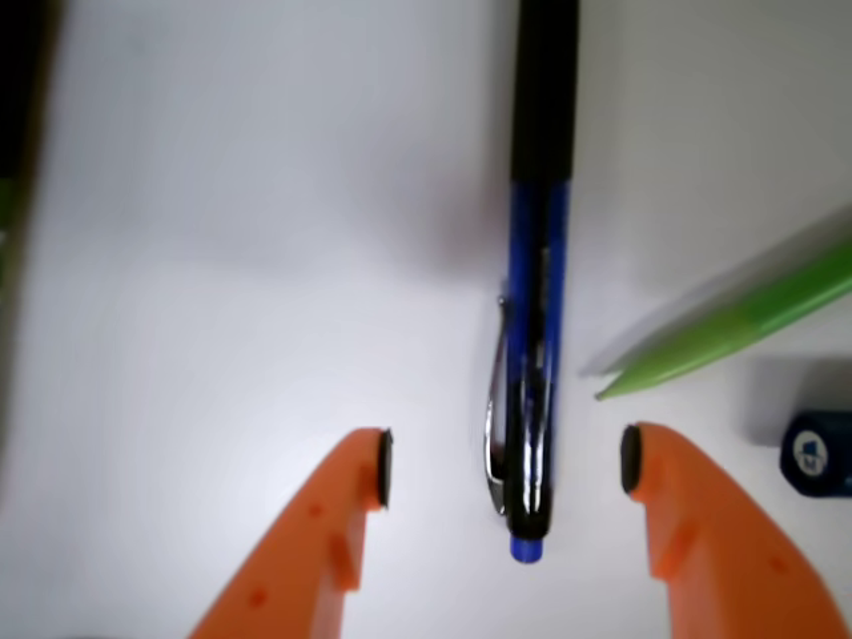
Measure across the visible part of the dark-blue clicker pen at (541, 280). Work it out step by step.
Physical size: about 1.0 cm
Opposite edges: (507, 278), (563, 282)
Apparent size = sqrt((563 - 507)^2 + (282 - 278)^2) = 56 px
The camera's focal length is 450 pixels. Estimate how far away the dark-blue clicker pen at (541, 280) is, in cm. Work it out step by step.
Distance from the camera = focal length * physical size / apparent size = 450 * 1.0 / 56 = 8.0 cm
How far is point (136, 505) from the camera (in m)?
0.103
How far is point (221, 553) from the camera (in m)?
0.106
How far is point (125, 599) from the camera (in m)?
0.112
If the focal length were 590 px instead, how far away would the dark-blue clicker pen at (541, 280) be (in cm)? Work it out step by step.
Distance from the camera = focal length * physical size / apparent size = 590 * 1.0 / 56 = 10.5 cm
